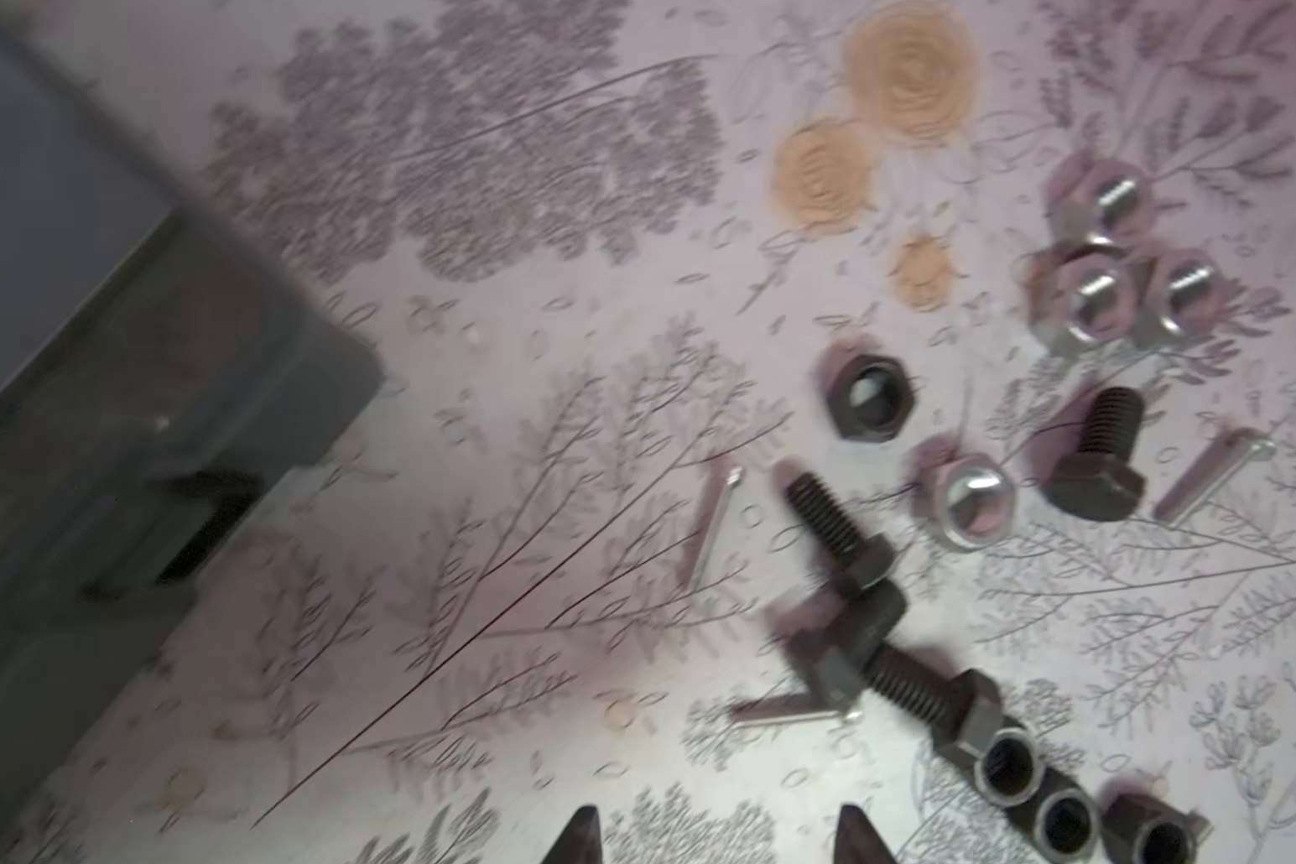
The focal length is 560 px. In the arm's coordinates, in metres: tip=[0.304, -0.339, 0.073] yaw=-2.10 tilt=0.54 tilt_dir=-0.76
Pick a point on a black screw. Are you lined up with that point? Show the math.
Black screw: at (1094, 486)
Spot straight below the gripper: (699, 716)
Error right in the picture ≈ 0.106 m
Error up in the picture ≈ 0.058 m
Picture right, in the arm's axes = (cos(yaw), sin(yaw)) = (cos(-2.10), sin(-2.10)) = (-0.505, -0.863)
Picture up, in the arm's axes = (-sin(yaw), cos(yaw)) = (0.863, -0.505)
Move = error right * picture right + error up * picture up = 0.106 * (-0.505, -0.863) + 0.058 * (0.863, -0.505) = (-0.003, -0.121) m
Goal = tip + move = (0.304, -0.339) + (-0.003, -0.121) = (0.301, -0.460) m
Length of the move = sqrt((-0.003)^2 + (-0.121)^2) = 0.121 m
Lined up (within 0.02 m)? 0.121 >= 0.02, so no
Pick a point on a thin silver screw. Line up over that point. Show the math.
Thin silver screw: at (1245, 445)
Spot straight below the gripper: (699, 716)
Error right in the picture ≈ 0.168 m
Error up in the picture ≈ 0.072 m
Picture right, in the arm's axes = (cos(yaw), sin(yaw)) = (cos(-2.10), sin(-2.10)) = (-0.505, -0.863)
Picture up, in the arm's axes = (-sin(yaw), cos(yaw)) = (0.863, -0.505)
Move = error right * picture right + error up * picture up = 0.168 * (-0.505, -0.863) + 0.072 * (0.863, -0.505) = (-0.023, -0.181) m
Goal = tip + move = (0.304, -0.339) + (-0.023, -0.181) = (0.281, -0.520) m
Length of the move = sqrt((-0.023)^2 + (-0.181)^2) = 0.182 m
Lined up before moving (within 0.02 m)? 0.182 >= 0.02, so no
